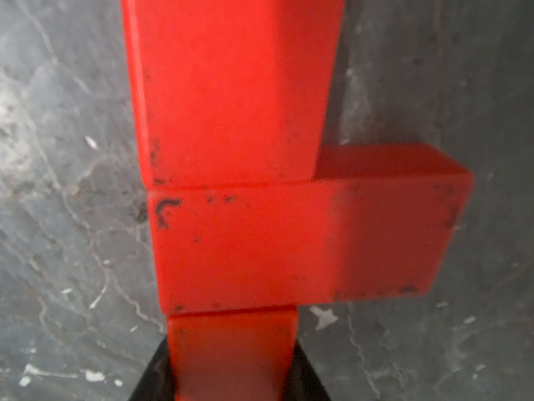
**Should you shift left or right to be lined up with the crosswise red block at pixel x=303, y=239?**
Right.

